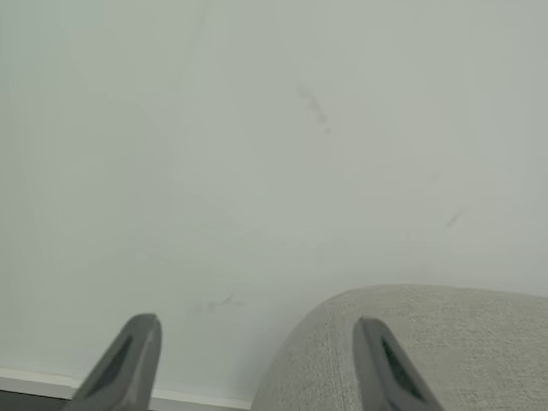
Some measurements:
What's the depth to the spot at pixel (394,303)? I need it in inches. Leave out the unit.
13.1
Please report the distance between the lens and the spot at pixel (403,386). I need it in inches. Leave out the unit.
3.4
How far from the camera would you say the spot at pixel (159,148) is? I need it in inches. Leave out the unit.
18.3
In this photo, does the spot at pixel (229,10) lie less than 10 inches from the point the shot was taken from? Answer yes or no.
no
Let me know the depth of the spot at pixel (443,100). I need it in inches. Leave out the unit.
17.7
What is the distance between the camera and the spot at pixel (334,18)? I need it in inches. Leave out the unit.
16.9
